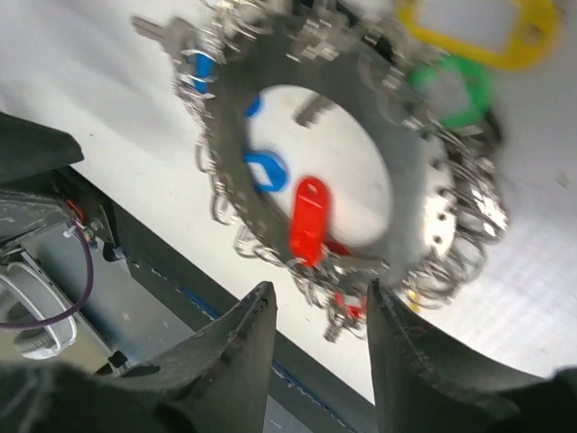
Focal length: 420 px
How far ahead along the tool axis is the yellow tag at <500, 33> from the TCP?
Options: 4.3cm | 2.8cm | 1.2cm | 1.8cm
4.3cm
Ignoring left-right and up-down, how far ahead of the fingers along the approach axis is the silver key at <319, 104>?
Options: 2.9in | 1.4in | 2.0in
2.9in
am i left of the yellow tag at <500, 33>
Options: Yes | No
Yes
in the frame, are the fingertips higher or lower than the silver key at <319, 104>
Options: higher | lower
lower
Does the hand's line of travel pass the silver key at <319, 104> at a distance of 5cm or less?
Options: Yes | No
Yes
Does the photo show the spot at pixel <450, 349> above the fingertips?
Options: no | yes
no
